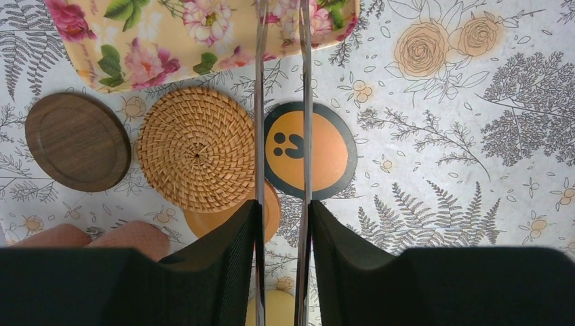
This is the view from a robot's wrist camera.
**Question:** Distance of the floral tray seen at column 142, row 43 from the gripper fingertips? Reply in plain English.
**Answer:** Straight-line range from the fingertips to the floral tray: 0.172 m.

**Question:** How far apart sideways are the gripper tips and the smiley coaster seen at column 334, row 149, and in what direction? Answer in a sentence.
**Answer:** Measured left/right from the fingertips, the smiley coaster seen at column 334, row 149 sits 0.041 m to the right.

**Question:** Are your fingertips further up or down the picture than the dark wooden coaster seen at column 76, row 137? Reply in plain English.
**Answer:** In the picture, the fingertips appear further down.

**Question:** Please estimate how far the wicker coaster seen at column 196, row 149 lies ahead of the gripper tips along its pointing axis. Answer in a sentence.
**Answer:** To be level with the wicker coaster seen at column 196, row 149, the gripper must still advance 0.085 m.

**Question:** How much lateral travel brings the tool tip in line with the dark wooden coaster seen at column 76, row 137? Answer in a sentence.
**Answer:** The lateral offset of the dark wooden coaster seen at column 76, row 137 from the gripper fingertips is 0.180 m to the left.

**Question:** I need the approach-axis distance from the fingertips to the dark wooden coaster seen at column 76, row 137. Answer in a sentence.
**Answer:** Looking down the gripper's axis, the fingertips are behind the dark wooden coaster seen at column 76, row 137 by 0.096 m.

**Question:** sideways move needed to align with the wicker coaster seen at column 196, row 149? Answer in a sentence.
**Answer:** Centering the tool tip on the wicker coaster seen at column 196, row 149 calls for a sideways translation of 0.075 m to the left.

